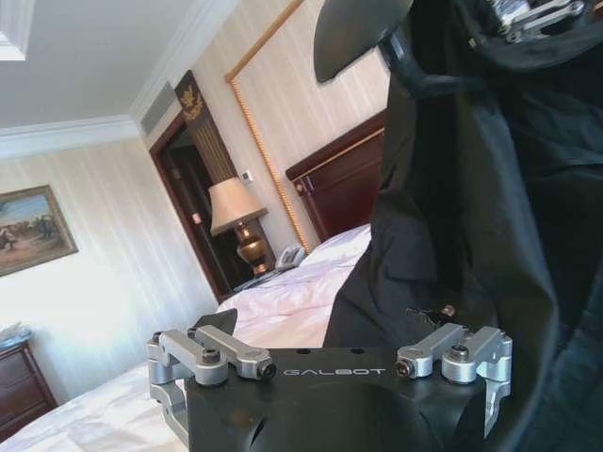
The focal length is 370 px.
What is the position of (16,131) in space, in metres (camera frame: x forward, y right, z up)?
(3.069, -2.399, 0.833)

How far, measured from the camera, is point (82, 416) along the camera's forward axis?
3.447 feet

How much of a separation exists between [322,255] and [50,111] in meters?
2.72

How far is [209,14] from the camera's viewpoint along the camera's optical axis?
2.55 metres

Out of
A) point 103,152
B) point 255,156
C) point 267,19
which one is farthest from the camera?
point 103,152

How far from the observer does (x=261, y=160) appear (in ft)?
8.86

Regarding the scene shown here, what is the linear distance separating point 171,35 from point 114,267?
2.02 meters

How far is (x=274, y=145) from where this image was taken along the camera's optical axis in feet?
8.40

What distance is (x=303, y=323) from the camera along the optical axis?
95.5 cm

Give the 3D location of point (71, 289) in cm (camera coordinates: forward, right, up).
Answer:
(305.7, -193.1, -48.8)

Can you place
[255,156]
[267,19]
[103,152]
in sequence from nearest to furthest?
[267,19] → [255,156] → [103,152]

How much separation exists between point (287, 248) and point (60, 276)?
1.96 metres

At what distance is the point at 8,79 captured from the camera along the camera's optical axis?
2476 millimetres

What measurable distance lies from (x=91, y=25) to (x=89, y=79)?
25.30 inches

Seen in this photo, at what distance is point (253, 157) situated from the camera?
9.000 ft

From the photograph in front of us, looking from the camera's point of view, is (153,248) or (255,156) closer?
(255,156)

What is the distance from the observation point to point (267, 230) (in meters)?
2.92

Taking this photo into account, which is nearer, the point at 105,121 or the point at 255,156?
the point at 255,156

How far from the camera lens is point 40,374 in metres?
2.40

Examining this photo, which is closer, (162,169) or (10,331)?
(10,331)

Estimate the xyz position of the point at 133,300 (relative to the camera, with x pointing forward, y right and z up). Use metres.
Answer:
(3.349, -1.544, -0.636)

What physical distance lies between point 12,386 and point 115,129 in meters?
2.39

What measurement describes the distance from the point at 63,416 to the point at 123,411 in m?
0.37
